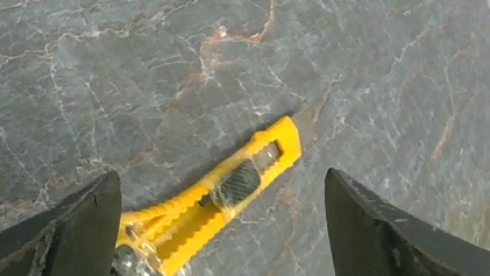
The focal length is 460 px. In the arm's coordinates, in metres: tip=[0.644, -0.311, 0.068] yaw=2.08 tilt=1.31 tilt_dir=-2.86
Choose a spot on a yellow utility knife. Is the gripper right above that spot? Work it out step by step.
Yellow utility knife: at (212, 204)
Going straight down, the gripper lands at: (153, 204)
Offset right in the picture ≈ 0.029 m
Offset up in the picture ≈ 0.003 m
Picture right, in the arm's axes = (cos(yaw), sin(yaw)) = (cos(2.08), sin(2.08)) = (-0.487, 0.873)
Picture up, in the arm's axes = (-sin(yaw), cos(yaw)) = (-0.873, -0.487)
Move = offset right * picture right + offset up * picture up = 0.029 * (-0.487, 0.873) + 0.003 * (-0.873, -0.487) = (-0.017, 0.024) m
Goal = tip + move = (0.644, -0.311) + (-0.017, 0.024) = (0.627, -0.287) m
Distance to move = sqrt((-0.017)^2 + 0.024^2) = 0.029 m
Lined up (within 0.02 m)? 0.029 >= 0.02, so no
